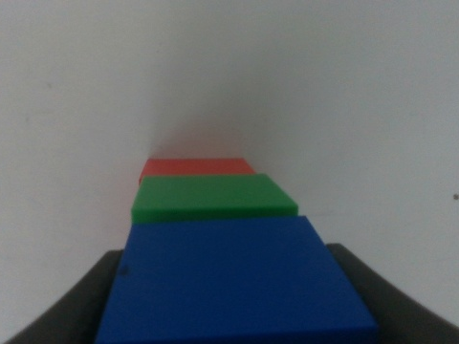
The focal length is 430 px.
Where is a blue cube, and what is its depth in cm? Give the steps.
Position in the image: (226, 281)
Edges: (116, 280), (347, 280)
Size in the image = 347 − 116 = 231 px
Real size ≈ 5.3 cm
Distance from the camera = focal length × real size / size in the image = 430 × 5.3 / 231 = 9.9 cm
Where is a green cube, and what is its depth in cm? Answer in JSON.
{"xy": [233, 196], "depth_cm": 17.8}
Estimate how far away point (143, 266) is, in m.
0.109
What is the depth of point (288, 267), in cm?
11.5
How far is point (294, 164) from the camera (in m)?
0.221
